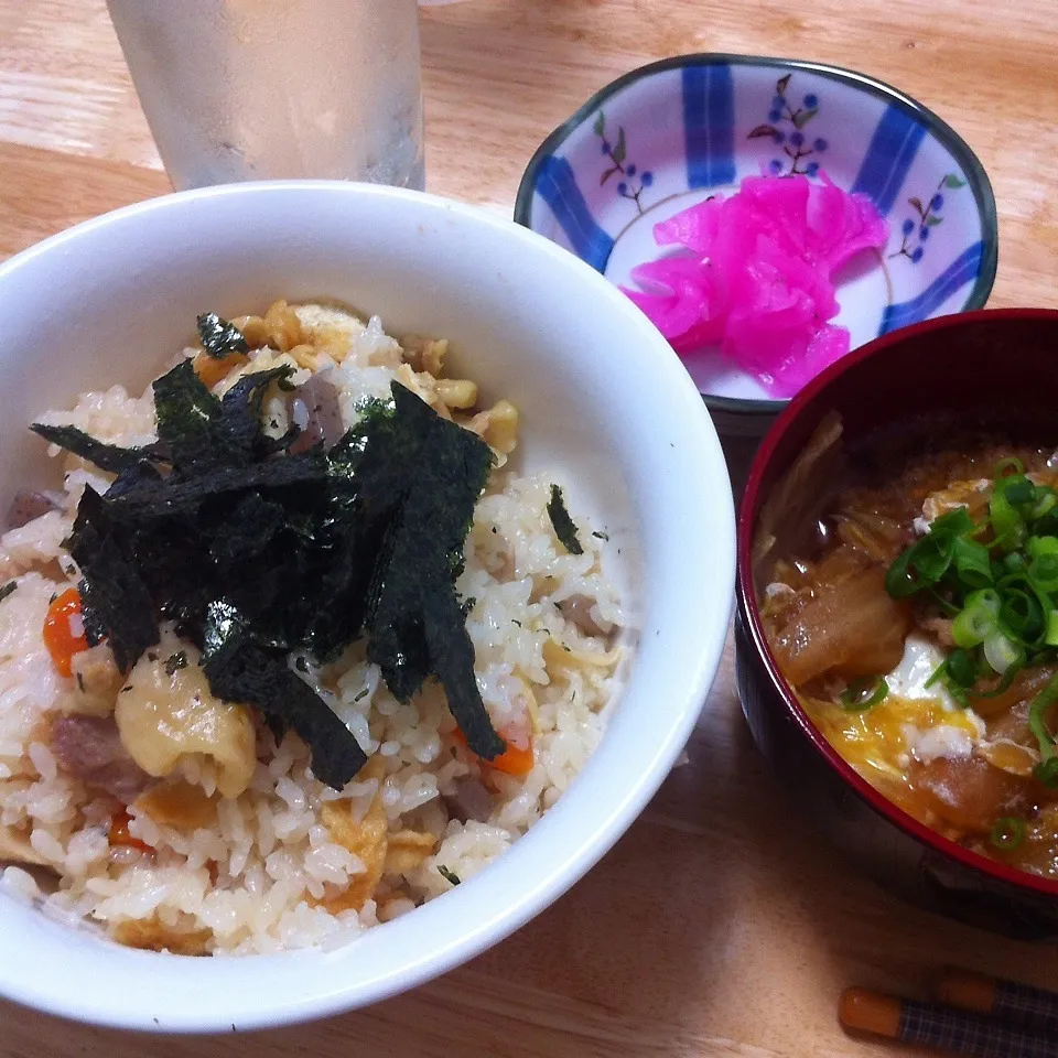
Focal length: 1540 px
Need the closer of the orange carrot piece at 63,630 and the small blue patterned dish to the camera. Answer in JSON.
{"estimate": "orange carrot piece"}

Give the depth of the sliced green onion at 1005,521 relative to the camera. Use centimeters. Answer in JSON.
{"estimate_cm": 30.3}

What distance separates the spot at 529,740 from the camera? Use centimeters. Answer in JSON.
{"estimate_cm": 27.6}

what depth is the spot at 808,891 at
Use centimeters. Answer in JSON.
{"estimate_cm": 29.4}

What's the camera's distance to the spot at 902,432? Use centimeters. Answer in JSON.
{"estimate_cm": 32.2}

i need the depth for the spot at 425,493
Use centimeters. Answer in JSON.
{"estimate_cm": 27.5}

